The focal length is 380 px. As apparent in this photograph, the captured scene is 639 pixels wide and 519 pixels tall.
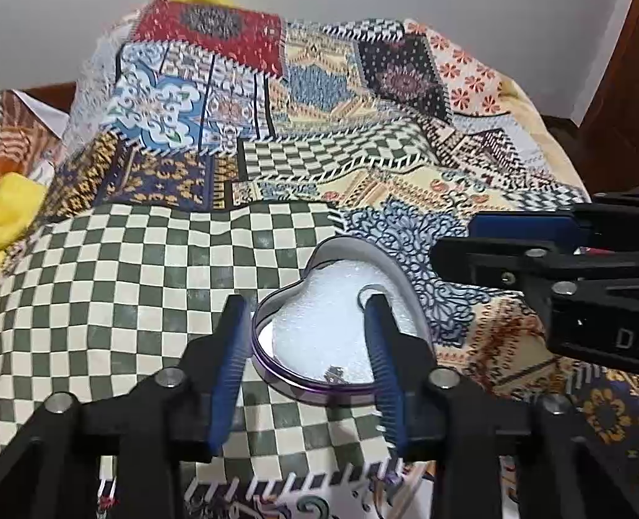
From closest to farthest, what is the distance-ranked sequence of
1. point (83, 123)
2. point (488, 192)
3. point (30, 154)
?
point (488, 192), point (83, 123), point (30, 154)

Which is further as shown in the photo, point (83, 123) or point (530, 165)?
point (530, 165)

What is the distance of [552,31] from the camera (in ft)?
4.415

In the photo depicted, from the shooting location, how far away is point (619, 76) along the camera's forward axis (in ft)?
4.445

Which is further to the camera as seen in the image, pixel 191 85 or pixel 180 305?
pixel 191 85

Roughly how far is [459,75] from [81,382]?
0.701 metres

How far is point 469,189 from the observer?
325 mm

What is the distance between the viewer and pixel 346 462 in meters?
0.185

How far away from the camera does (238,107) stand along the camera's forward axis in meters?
0.445

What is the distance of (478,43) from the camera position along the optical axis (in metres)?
1.373

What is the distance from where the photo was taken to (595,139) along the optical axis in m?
1.607

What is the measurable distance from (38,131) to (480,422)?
0.892 meters

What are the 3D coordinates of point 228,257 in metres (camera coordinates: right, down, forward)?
(-0.058, -0.001, 0.239)

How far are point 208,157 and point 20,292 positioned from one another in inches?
8.94

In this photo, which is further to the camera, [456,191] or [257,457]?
[456,191]

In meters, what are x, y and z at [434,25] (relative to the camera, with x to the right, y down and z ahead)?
(0.478, -0.929, 1.280)

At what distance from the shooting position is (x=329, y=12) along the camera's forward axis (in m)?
1.170

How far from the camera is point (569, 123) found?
1.832m

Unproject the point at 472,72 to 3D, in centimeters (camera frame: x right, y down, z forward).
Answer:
(28.8, -33.8, 60.2)

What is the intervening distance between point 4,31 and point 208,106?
4.134 ft

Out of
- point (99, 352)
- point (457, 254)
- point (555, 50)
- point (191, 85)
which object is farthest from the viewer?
point (555, 50)

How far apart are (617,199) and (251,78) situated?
1.553 feet

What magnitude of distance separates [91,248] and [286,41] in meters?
0.514
